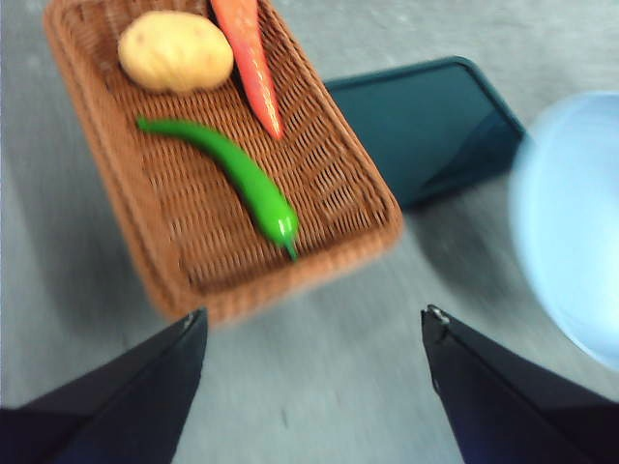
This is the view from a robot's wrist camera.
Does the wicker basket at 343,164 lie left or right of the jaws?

I'd say right.

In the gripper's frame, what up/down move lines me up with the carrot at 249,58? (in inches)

Go 3.1 in up.

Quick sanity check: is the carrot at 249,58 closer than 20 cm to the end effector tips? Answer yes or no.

no

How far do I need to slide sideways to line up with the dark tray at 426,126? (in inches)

That's 4.7 in to the right.

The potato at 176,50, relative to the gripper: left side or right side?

My answer: left.

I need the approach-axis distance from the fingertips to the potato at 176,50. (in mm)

Looks like 273 mm.

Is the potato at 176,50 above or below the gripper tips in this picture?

In the picture, the potato at 176,50 is above the gripper tips.

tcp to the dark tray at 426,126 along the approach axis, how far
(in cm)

It's 37.7 cm.

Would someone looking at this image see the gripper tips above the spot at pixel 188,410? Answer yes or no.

Yes.

